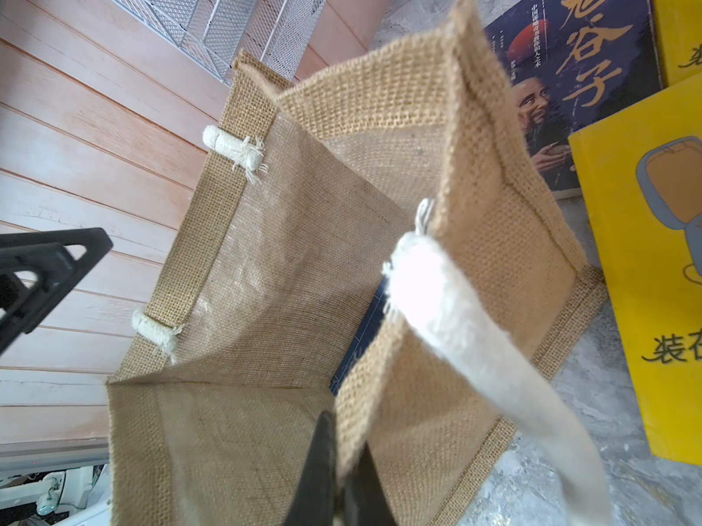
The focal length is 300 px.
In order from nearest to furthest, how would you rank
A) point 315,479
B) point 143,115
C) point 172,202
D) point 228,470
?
point 315,479 < point 228,470 < point 143,115 < point 172,202

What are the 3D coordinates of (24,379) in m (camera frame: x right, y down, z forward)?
(-0.524, 0.175, 0.454)

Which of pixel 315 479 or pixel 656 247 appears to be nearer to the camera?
pixel 315 479

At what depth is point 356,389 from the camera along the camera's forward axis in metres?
0.08

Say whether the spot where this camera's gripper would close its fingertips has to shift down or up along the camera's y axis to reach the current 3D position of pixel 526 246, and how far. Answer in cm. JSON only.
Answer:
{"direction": "up", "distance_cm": 5.6}

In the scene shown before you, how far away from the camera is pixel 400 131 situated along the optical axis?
95mm

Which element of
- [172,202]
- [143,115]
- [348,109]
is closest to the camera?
[348,109]

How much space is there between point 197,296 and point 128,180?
0.34 metres

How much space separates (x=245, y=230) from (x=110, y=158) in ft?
1.16

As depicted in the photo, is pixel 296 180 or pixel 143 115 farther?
pixel 143 115

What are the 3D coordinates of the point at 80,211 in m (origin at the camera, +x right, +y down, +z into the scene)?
(-0.401, -0.070, 0.419)

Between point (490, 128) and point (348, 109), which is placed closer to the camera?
point (490, 128)

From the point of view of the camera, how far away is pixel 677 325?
0.18m

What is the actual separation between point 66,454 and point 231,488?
1.873 feet

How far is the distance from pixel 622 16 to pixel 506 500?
369 millimetres

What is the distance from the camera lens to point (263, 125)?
0.657ft

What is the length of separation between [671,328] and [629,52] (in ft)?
0.65

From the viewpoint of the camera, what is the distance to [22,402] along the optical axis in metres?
0.47

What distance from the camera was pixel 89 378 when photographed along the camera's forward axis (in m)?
0.51

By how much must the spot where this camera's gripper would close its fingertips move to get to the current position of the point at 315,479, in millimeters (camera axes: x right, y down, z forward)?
(-5, -4, -29)

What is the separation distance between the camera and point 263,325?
0.26m

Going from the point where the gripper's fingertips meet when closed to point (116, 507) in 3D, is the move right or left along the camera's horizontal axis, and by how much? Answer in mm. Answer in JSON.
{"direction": "left", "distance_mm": 115}

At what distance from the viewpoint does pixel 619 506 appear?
196 mm

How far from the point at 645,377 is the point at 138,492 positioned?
0.991 feet

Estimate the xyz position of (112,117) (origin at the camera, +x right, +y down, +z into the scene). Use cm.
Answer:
(-33.8, -19.3, 40.3)

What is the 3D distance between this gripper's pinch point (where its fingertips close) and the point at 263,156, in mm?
174

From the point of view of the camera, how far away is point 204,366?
247 mm
